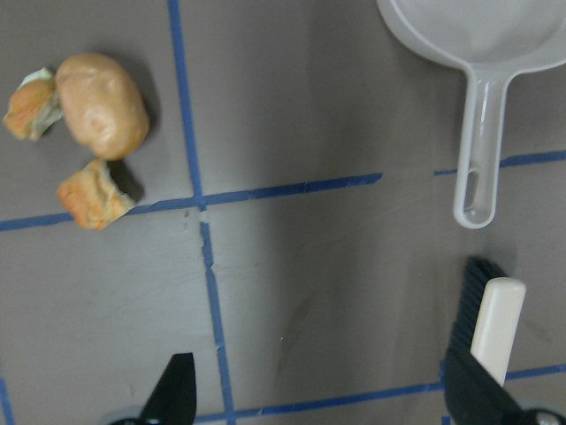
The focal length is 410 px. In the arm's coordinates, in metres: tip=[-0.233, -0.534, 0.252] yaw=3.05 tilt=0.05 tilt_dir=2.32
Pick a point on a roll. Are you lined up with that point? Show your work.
Roll: at (102, 104)
Going straight down, the gripper lands at: (290, 233)
Error right in the picture ≈ -0.158 m
Error up in the picture ≈ 0.124 m
Picture right, in the arm's axes = (cos(yaw), sin(yaw)) = (cos(3.05), sin(3.05)) = (-0.996, 0.091)
Picture up, in the arm's axes = (-sin(yaw), cos(yaw)) = (-0.091, -0.996)
Move = error right × picture right + error up × picture up = -0.158 × (-0.996, 0.091) + 0.124 × (-0.091, -0.996) = (0.146, -0.138) m
Target = tip + move = (-0.233, -0.534) + (0.146, -0.138) = (-0.087, -0.672) m
Length of the move = √(0.146² + (-0.138)²) = 0.201 m
Lined up (within 0.02 m)? 0.201 ≥ 0.02, so no
